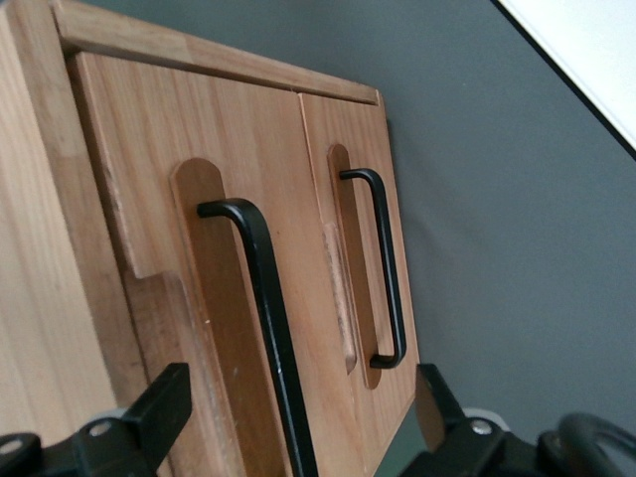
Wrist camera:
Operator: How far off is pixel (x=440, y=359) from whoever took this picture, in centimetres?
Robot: About 44.9 cm.
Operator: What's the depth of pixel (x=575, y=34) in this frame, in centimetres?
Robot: 30.9 cm.
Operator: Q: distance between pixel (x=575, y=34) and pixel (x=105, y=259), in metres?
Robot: It's about 0.375 m.
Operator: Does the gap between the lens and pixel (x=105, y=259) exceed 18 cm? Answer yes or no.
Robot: No
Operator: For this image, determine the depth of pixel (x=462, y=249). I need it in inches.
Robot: Approximately 16.0 in.
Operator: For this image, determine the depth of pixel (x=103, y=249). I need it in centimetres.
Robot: Roughly 14.3 cm from the viewpoint.
